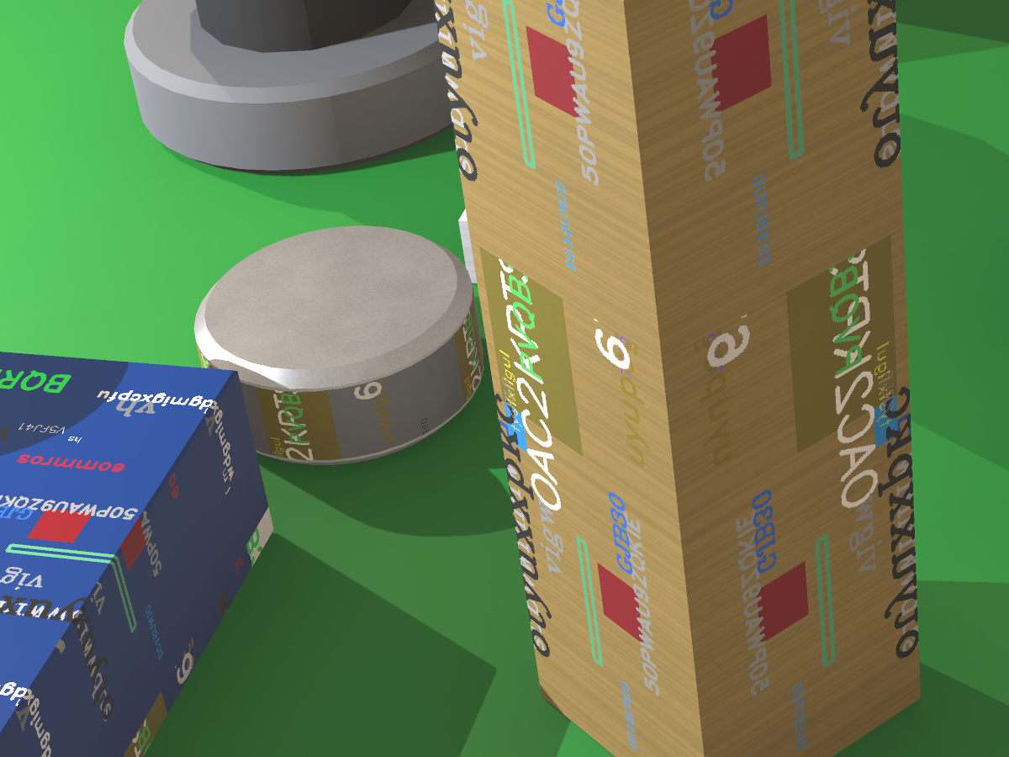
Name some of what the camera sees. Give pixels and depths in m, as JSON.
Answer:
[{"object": "can", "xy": [345, 341], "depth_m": 0.725}]

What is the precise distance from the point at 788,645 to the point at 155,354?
0.944ft

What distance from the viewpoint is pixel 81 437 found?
663 millimetres

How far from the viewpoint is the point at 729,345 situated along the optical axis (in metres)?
0.525

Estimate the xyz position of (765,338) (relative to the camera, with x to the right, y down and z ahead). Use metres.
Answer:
(0.056, -0.009, 0.531)

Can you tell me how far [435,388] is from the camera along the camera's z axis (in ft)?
2.394

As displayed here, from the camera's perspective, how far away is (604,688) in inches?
23.95

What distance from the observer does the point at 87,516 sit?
0.634 m

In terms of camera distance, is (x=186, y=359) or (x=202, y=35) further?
(x=202, y=35)

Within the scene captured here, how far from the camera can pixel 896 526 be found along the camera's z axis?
0.588 m

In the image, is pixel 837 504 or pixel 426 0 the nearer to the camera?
pixel 837 504

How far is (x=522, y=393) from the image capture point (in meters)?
0.574

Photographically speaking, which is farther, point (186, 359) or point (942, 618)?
point (186, 359)

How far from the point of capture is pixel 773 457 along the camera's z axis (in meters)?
0.549

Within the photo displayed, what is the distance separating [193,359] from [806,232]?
0.313 m

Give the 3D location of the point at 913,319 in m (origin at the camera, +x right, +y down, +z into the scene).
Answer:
(0.125, -0.018, 0.760)

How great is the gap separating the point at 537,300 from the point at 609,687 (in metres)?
0.111
